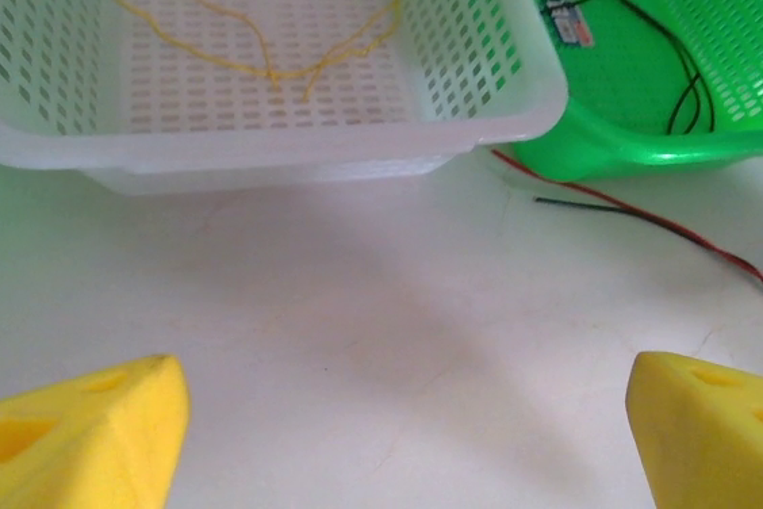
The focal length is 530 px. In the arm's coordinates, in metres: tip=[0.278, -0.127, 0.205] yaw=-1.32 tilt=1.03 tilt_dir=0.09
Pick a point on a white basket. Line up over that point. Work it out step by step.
White basket: pixel (305, 144)
Going straight down, the gripper lands at: (302, 465)
Error right in the picture ≈ -0.019 m
Error up in the picture ≈ 0.106 m
Picture right, in the arm's axes = (cos(yaw), sin(yaw)) = (cos(-1.32), sin(-1.32)) = (0.248, -0.969)
Picture up, in the arm's axes = (-sin(yaw), cos(yaw)) = (0.969, 0.248)
Move = error right × picture right + error up × picture up = -0.019 × (0.248, -0.969) + 0.106 × (0.969, 0.248) = (0.098, 0.045) m
New position = tip + move = (0.278, -0.127) + (0.098, 0.045) = (0.376, -0.082) m
Length of the move = √(0.098² + 0.045²) = 0.108 m
Lined up before the move (within 0.02 m)? 0.108 ≥ 0.02, so no
